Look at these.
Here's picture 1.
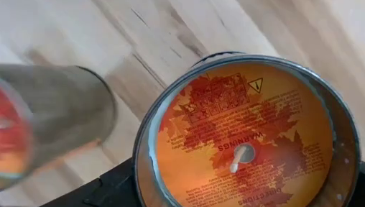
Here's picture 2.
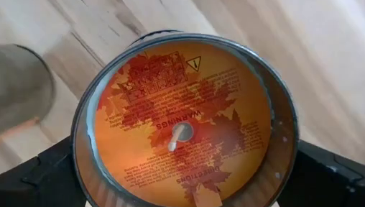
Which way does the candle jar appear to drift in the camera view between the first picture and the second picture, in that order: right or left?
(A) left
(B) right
A
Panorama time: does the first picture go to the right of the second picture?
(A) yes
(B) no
B
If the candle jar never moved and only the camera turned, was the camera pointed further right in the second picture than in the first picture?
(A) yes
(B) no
A
